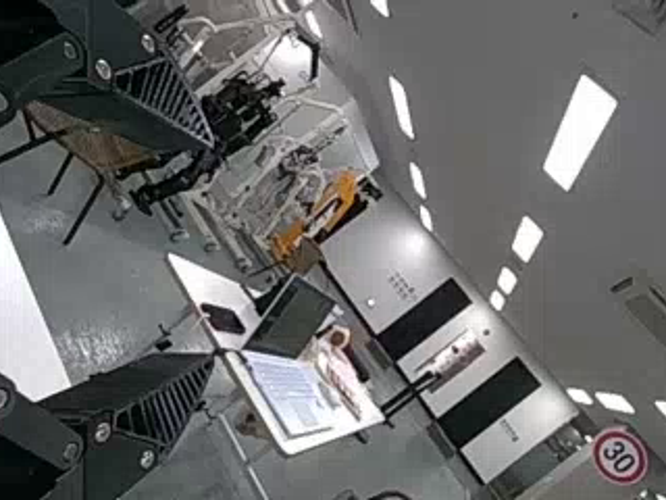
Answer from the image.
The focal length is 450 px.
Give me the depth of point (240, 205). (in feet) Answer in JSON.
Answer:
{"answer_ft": 17.9}
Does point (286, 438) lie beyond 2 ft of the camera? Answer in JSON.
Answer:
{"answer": true}
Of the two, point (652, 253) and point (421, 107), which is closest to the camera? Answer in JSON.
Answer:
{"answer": "point (652, 253)"}
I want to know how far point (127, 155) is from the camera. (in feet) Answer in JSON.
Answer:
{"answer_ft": 6.9}
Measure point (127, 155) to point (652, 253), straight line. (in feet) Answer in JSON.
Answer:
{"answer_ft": 11.1}
